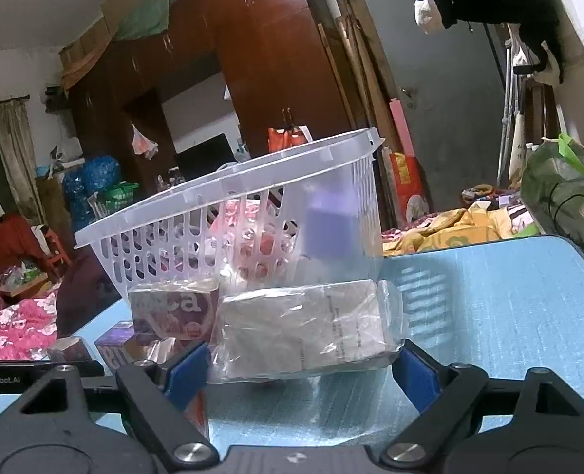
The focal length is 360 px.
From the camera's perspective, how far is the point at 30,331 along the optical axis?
119.9cm

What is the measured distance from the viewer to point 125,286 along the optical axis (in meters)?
0.32

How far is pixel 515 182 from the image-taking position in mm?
1432

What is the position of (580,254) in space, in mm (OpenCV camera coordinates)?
(240, 10, 232)

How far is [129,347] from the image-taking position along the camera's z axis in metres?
0.26

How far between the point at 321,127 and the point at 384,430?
2.35m

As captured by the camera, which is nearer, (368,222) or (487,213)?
(368,222)

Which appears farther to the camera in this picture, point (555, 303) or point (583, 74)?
point (583, 74)

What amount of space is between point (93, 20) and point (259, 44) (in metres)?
2.42

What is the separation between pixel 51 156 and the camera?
317.4cm

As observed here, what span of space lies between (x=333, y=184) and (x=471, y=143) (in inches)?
96.75

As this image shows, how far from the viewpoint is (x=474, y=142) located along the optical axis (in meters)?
2.26

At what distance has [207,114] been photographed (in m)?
3.21

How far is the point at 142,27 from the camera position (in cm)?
251.2

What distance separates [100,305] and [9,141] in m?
3.20

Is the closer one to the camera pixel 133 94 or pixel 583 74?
pixel 583 74

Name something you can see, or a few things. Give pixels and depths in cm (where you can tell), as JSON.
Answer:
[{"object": "clear-wrapped grey packet", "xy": [306, 329]}, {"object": "basket", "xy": [228, 192], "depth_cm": 23.0}, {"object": "table", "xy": [525, 304], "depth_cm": 20.4}]

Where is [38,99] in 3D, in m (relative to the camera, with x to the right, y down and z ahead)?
(-2.848, -1.600, 3.143)
